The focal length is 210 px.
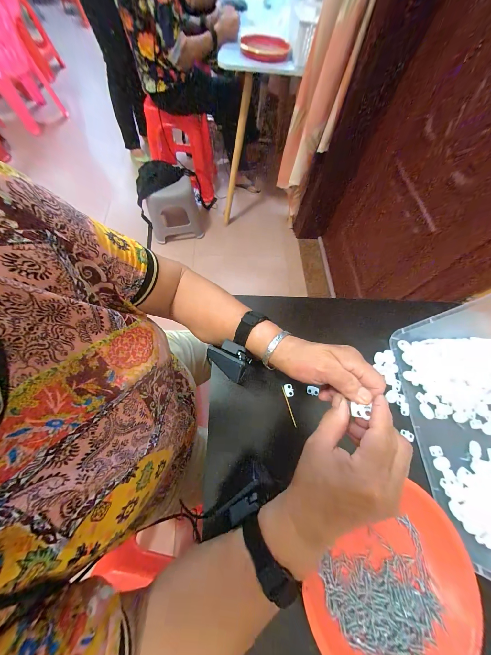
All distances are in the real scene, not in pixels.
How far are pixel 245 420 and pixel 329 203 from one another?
133.7 cm

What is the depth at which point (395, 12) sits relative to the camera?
525mm

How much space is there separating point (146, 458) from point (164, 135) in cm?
166.8

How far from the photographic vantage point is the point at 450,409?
322 mm

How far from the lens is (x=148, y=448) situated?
0.230 metres

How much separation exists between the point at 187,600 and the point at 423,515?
289 millimetres

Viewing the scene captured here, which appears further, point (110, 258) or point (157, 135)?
point (157, 135)

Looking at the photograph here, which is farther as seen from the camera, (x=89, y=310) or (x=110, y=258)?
(x=110, y=258)

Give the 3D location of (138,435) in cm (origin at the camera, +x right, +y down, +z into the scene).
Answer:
(-11.8, 11.9, 22.9)

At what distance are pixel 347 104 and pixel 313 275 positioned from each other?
777 millimetres

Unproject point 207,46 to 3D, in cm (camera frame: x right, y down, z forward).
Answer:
(-16.0, -119.5, 88.4)

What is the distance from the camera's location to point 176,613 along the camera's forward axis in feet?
0.657

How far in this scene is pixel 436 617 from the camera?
23.0cm

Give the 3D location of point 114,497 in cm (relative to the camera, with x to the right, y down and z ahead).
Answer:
(-12.3, 16.0, 19.5)

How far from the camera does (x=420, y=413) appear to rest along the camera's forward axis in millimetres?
320

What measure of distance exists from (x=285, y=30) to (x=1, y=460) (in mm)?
2081

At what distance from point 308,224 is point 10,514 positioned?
5.355 ft

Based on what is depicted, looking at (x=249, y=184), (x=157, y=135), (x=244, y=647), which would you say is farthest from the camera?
(x=249, y=184)

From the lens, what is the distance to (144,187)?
1117 millimetres

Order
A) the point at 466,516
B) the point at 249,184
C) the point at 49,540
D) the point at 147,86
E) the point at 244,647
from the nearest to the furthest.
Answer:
the point at 49,540
the point at 244,647
the point at 466,516
the point at 147,86
the point at 249,184

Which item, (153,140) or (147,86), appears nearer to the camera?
(147,86)

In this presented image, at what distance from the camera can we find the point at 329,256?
150.5cm

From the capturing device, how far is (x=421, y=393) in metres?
0.327
